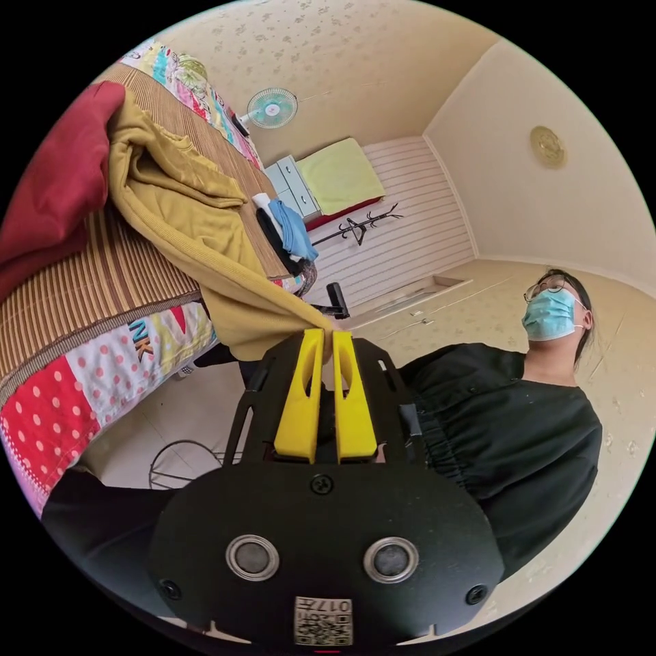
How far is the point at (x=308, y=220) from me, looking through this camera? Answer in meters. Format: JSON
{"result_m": 2.590}

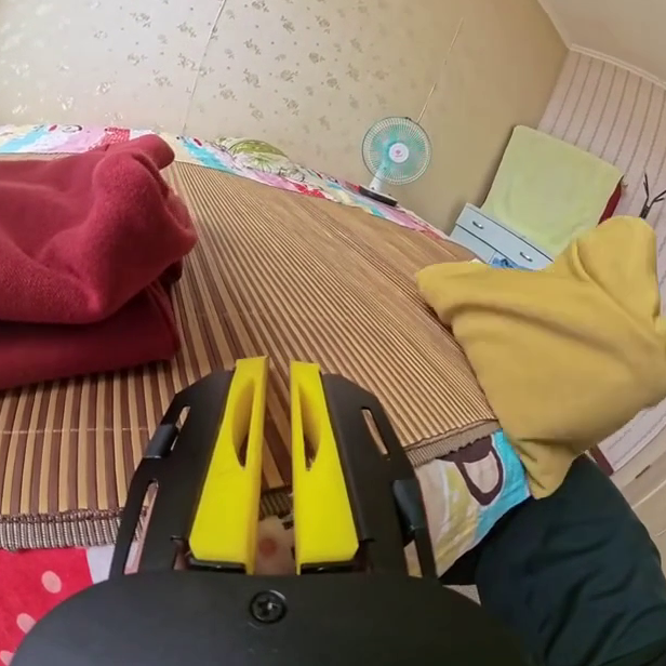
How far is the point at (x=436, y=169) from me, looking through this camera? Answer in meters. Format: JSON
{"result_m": 2.447}

